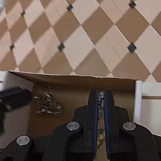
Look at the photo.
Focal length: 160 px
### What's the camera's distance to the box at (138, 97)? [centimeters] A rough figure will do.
Maybe 15 centimeters.

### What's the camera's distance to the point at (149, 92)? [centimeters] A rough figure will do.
Maybe 22 centimeters.

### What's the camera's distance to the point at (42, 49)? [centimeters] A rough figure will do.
Maybe 29 centimeters.

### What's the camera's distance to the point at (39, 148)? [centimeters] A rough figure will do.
Maybe 7 centimeters.

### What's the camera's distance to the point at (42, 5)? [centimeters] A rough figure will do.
Maybe 32 centimeters.

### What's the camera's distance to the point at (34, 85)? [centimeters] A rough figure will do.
Maybe 28 centimeters.

